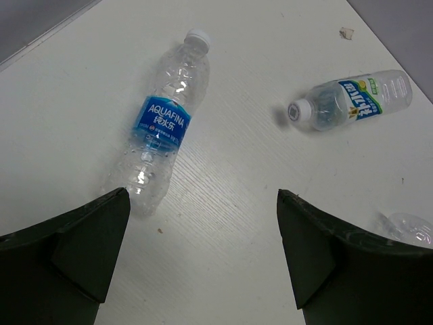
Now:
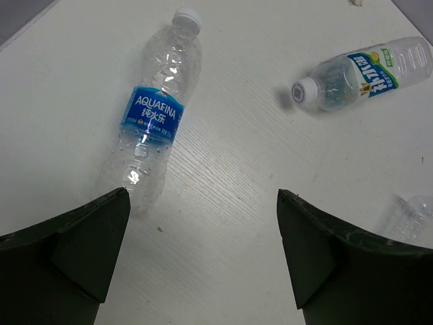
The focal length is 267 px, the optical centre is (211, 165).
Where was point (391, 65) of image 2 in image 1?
[376, 93]
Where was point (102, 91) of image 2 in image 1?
[115, 98]
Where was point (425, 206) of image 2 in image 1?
[404, 223]
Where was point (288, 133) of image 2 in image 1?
[283, 148]
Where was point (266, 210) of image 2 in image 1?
[259, 219]
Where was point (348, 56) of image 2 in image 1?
[339, 82]
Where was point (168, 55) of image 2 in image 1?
[180, 70]
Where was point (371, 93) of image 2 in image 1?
[358, 116]
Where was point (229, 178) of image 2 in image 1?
[227, 186]
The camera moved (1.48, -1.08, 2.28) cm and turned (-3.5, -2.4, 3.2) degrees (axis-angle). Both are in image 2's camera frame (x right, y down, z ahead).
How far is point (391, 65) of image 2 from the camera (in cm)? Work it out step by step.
Match in image 1: (376, 93)
Lens distortion: small
Without the rotation = (376, 93) rotated by (3.5, 2.4, -3.2) degrees = (390, 63)
Parallax in y = 63 - 65 = -2 px, too small to triangulate
Depth: about 32.1 cm
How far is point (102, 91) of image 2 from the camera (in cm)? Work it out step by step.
Match in image 1: (115, 98)
Lens distortion: small
Without the rotation = (115, 98) rotated by (3.5, 2.4, -3.2) degrees = (122, 87)
Parallax in x = 122 - 102 = 20 px
Pixels from centre = 122 - 211 = -89 px
Depth = (focal length * move right - pixels from centre * move ahead) / parallax = (267 * 1.48 - (-89) * 2.28) / 20 = (395.16 - (-202.92)) / 20 = 598.08 / 20 = 29.9 cm
